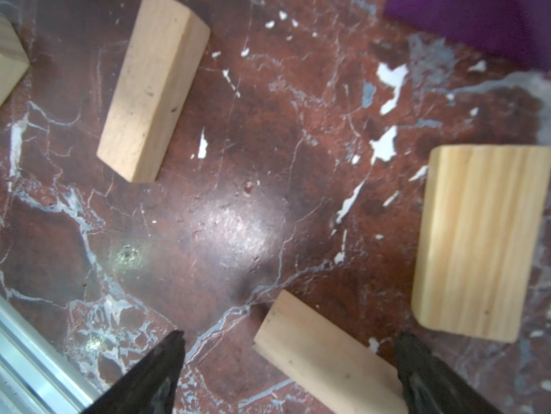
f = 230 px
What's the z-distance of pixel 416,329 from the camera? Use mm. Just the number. 95
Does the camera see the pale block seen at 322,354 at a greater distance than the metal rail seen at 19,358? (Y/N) N
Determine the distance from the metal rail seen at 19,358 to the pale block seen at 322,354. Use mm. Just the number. 248
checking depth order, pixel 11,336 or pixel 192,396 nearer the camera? pixel 192,396
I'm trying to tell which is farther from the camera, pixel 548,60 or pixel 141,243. pixel 141,243
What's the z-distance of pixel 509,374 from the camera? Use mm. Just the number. 86
